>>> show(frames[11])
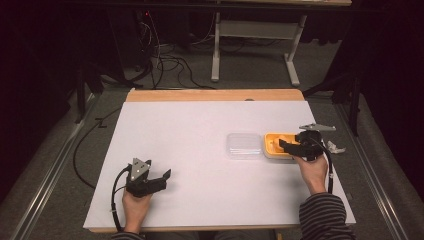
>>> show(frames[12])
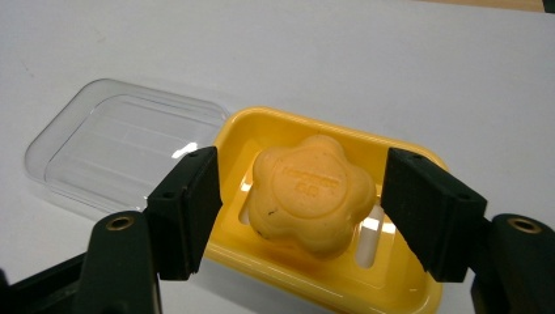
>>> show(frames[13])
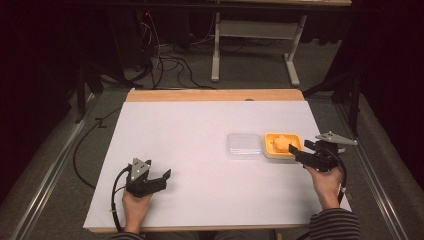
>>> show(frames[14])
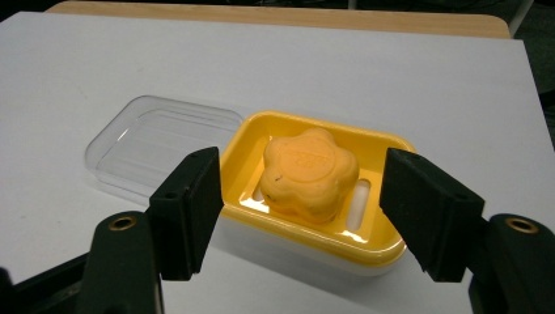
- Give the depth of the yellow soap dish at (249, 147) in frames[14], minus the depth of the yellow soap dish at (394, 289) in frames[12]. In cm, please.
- 8.6cm
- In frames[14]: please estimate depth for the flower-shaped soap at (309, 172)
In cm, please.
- 17.4cm
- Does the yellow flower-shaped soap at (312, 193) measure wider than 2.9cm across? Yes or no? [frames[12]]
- yes
